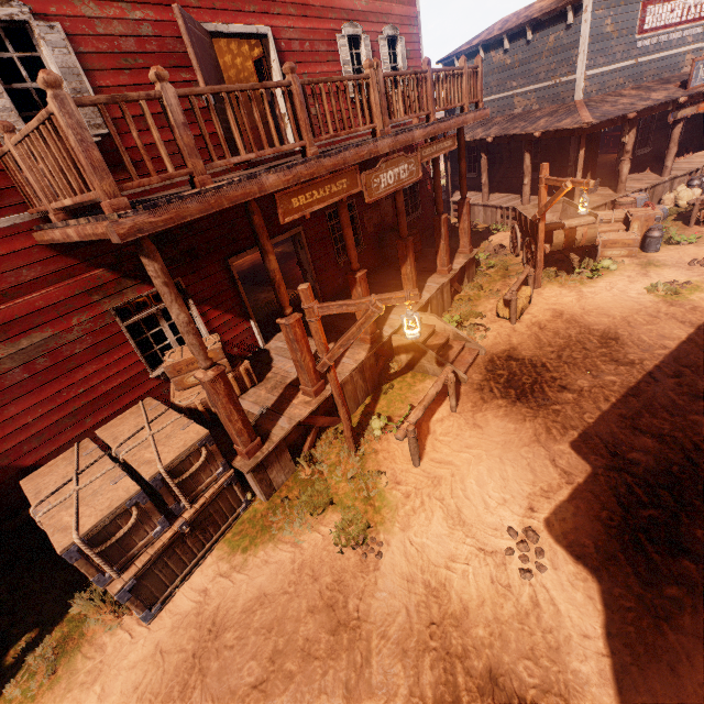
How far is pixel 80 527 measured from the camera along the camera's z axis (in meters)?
4.22

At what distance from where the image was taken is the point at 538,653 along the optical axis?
12.3ft

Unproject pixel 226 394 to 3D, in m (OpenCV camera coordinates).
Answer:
(-1.85, 0.62, 5.18)

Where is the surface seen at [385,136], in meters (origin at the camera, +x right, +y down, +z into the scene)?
(0.59, -3.80, 6.22)

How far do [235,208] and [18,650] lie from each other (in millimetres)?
8179

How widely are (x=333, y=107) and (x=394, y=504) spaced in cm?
627

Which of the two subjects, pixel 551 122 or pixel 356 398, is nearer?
pixel 356 398

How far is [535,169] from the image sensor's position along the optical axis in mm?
16031

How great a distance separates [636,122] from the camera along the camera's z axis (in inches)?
475

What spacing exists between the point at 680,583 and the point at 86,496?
24.0 ft

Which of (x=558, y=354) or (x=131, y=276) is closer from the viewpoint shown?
(x=131, y=276)

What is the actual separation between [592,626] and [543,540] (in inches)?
38.1

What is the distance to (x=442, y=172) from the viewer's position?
33969 millimetres

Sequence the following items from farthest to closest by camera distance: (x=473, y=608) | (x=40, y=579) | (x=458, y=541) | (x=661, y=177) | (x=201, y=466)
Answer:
(x=661, y=177)
(x=40, y=579)
(x=201, y=466)
(x=458, y=541)
(x=473, y=608)

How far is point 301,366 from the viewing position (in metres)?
6.42

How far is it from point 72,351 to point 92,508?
2872 mm

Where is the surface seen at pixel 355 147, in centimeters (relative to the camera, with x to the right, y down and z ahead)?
(6, -332, 573)

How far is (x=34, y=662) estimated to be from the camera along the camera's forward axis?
466cm

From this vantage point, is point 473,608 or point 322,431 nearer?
point 473,608

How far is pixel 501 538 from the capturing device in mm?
4832

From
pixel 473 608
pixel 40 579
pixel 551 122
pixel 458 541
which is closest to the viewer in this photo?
pixel 473 608

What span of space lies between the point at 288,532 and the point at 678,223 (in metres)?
16.0

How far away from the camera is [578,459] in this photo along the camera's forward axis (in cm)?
559
